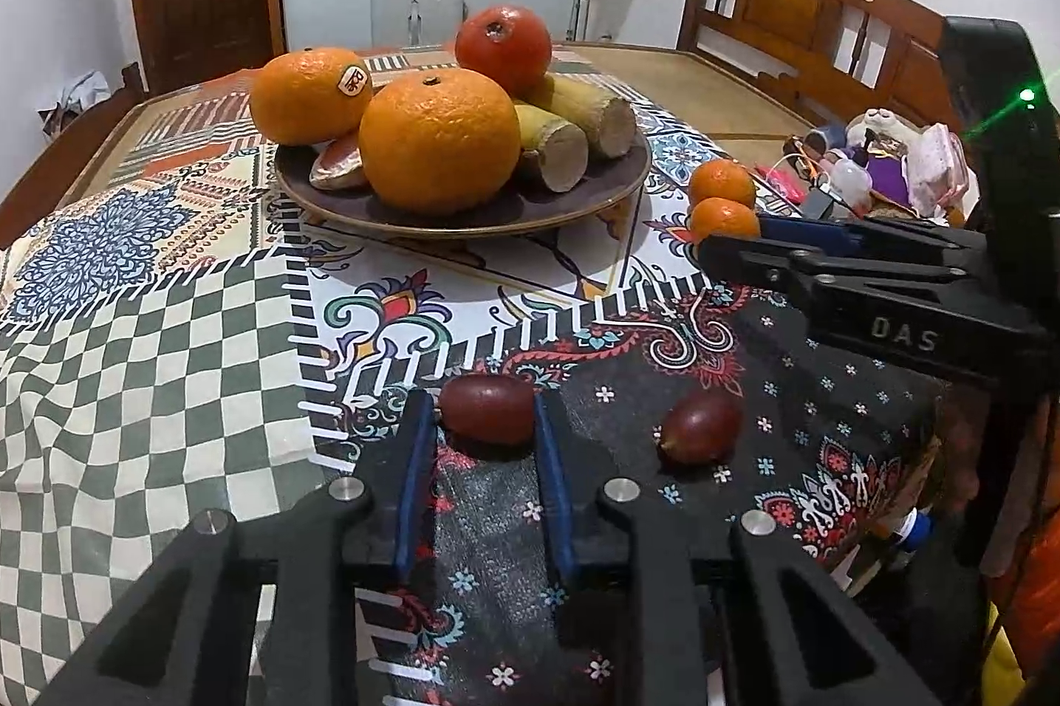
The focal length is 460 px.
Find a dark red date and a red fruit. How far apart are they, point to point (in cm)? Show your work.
Dark red date: pixel (488, 409), depth ~ 11.6 cm
Red fruit: pixel (502, 38), depth ~ 19.6 cm
Offset across the image ~ 15.2 cm
Depth offset = 19.6 - 11.6 = 8.0 cm
Total distance = sqrt(offset across the image**2 + depth offset**2) = sqrt(15.2**2 + 8.0**2) = 17.2 cm
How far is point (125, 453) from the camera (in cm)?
10.8
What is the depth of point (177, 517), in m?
0.096
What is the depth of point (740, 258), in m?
0.152
